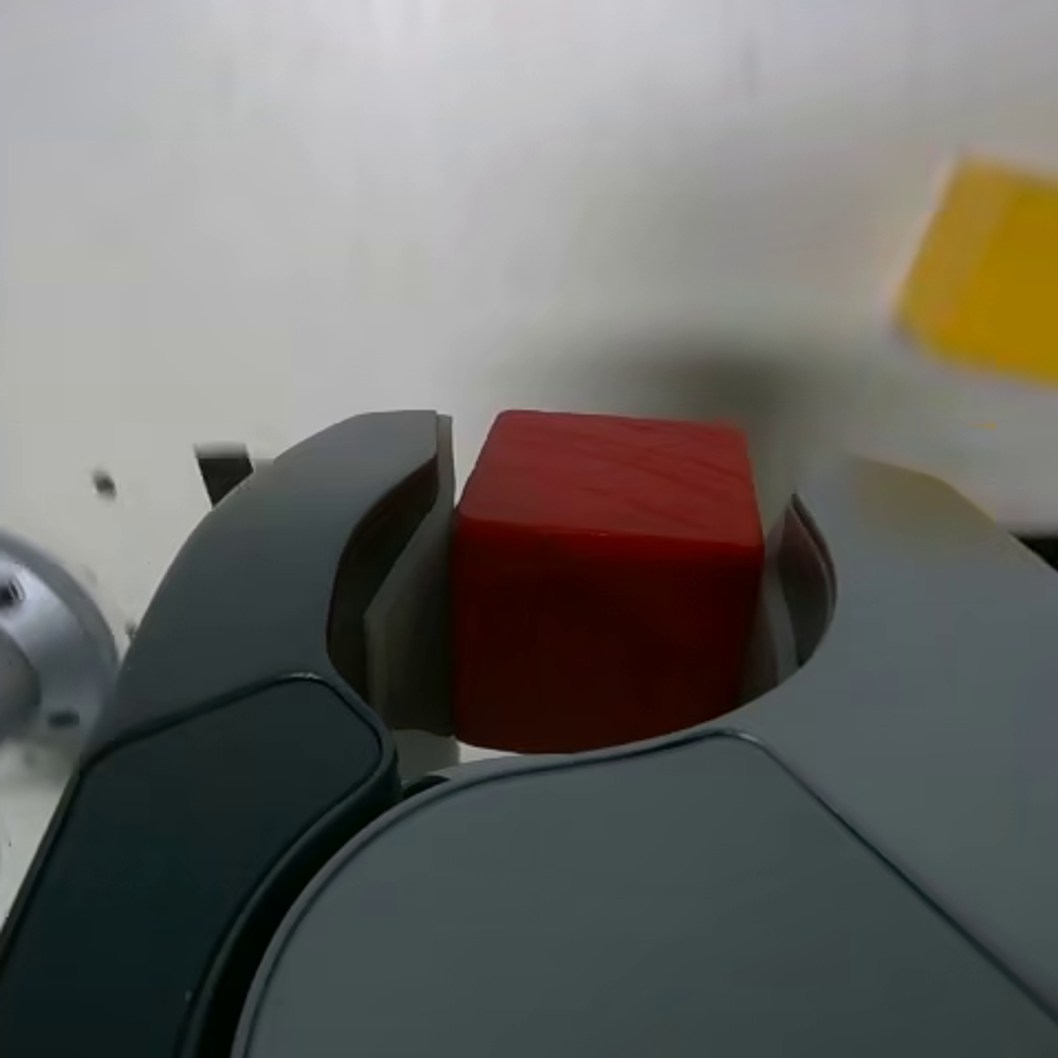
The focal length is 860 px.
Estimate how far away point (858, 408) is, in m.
0.238
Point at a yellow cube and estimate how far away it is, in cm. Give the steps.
Pixel: (1023, 276)
Edge pixels: (1007, 375), (1049, 176)
Size in the image = √((1049 - 1007)² + (375 - 176)²) = 203 px
Actual size ≈ 4.2 cm
Distance = focal length · actual size / size in the image = 860 · 4.2 / 203 = 17.8 cm
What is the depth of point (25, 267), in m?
0.271
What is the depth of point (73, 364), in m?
0.285
